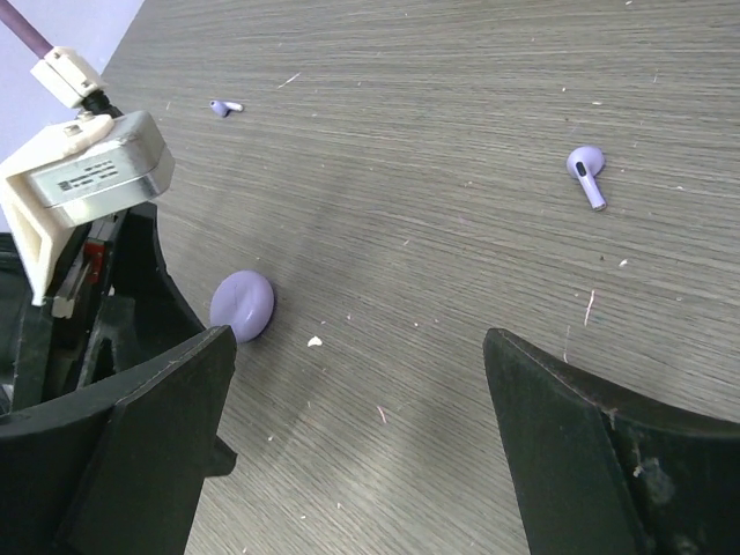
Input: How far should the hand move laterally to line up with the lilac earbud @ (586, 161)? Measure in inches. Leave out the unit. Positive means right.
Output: 4.3
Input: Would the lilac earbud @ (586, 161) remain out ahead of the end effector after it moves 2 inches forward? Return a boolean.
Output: true
